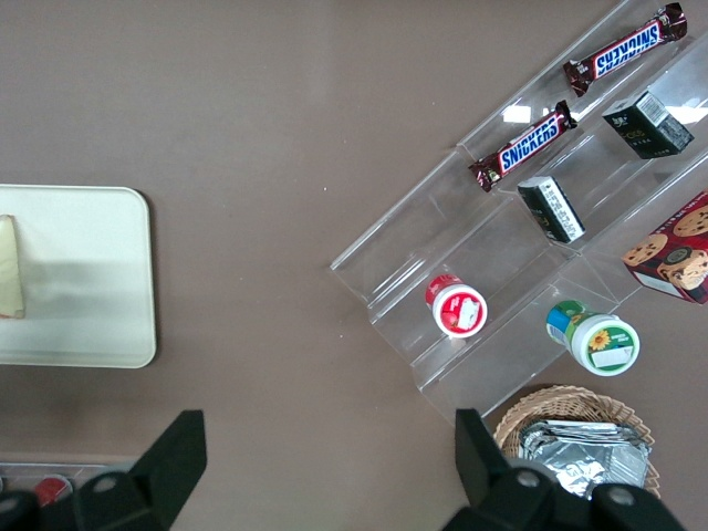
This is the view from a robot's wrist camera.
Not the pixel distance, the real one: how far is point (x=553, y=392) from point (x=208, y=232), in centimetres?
I get 52.9 cm.
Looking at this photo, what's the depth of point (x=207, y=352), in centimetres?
I'd say 63.9 cm.
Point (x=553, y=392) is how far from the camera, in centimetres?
I'd estimate 61.5 cm.
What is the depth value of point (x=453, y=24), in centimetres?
Close to 55.6 cm.
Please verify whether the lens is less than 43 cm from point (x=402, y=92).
no
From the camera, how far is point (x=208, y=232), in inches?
Estimated at 24.0 in.
